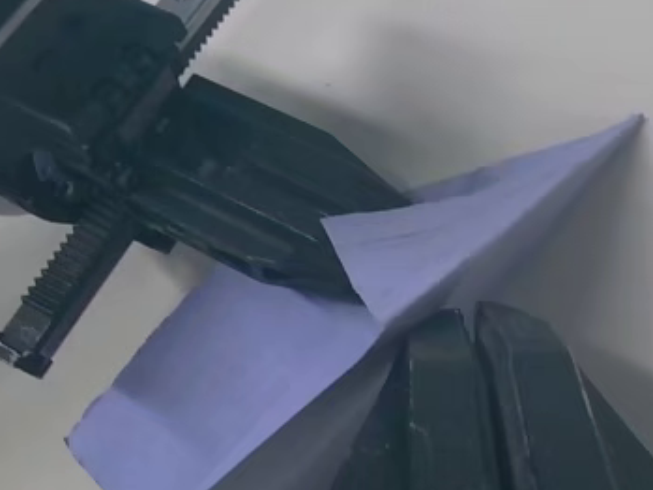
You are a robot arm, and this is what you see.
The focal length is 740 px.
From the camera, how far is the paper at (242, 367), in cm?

14.5 cm.

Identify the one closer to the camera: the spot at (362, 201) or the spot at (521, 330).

The spot at (521, 330).

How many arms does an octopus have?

An octopus has eight arms.

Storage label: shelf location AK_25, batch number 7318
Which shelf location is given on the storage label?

The shelf location is AK_25.

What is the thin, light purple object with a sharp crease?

A sheet of paper

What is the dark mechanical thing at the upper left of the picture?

A robot gripper

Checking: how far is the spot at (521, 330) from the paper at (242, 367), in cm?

7.8 cm.

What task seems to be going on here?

Folding a sheet

